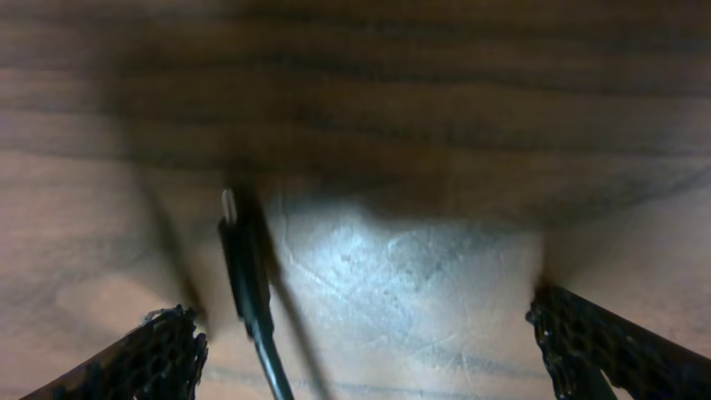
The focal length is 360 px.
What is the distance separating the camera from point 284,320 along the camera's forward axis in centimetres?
9.8

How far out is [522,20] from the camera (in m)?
0.064

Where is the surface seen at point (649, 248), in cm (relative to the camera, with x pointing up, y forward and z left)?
(-1.2, 8.6, -7.1)

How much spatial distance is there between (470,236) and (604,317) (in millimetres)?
32

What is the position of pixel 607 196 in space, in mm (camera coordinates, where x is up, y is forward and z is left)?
(1, 80, -57)

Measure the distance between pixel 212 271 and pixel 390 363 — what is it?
0.057m

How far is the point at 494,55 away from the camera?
2.65 inches

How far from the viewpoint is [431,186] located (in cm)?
8.0

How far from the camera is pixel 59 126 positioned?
75mm

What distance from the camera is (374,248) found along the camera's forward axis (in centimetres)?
8.7

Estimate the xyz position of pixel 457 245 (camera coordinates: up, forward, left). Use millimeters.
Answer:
(-11, 86, -25)

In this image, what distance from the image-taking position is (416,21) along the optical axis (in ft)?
0.213

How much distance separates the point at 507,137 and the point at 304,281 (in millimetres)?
58

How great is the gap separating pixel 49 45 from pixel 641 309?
0.149m

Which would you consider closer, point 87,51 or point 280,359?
point 87,51

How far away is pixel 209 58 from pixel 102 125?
2.8 centimetres

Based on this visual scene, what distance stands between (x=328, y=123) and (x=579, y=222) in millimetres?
62

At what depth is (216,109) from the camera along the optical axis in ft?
0.238

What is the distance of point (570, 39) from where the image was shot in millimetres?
66

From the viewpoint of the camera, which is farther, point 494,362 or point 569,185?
point 494,362
